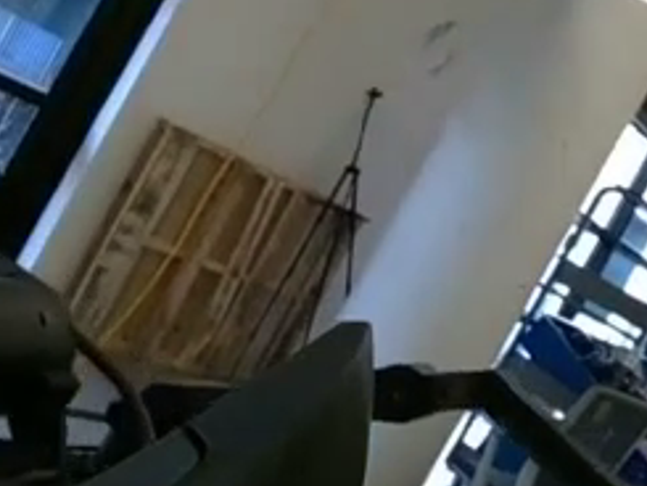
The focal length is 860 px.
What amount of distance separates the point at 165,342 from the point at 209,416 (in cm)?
374.5

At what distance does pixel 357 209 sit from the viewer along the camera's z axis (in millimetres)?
3746

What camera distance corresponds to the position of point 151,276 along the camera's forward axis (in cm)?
365.9

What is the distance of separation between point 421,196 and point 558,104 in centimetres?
77.1

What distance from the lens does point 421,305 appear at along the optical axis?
3.833m

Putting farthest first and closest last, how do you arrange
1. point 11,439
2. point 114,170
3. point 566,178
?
1. point 566,178
2. point 114,170
3. point 11,439

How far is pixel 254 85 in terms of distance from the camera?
11.567 feet

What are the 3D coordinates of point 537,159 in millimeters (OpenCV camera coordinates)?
(986, -382, 3826)

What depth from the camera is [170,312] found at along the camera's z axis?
372.2 cm

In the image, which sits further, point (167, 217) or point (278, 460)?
point (167, 217)

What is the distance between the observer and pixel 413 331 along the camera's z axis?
3.856m

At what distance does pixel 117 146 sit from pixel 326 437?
3.508 m

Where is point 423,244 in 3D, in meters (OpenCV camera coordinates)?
(0.455, 0.005, 3.788)

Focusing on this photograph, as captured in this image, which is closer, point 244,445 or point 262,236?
point 244,445

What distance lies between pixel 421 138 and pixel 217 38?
954mm

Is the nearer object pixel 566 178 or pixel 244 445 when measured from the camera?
pixel 244 445

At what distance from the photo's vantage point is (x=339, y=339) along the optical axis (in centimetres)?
10.2

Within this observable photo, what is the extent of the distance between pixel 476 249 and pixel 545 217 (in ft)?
1.195

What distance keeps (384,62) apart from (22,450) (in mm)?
3386

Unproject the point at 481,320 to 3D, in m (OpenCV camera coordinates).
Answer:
(0.739, 0.359, 3.906)

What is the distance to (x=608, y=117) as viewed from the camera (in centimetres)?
385.9

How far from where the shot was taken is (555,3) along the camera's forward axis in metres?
3.687

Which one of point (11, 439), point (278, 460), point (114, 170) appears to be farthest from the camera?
point (114, 170)
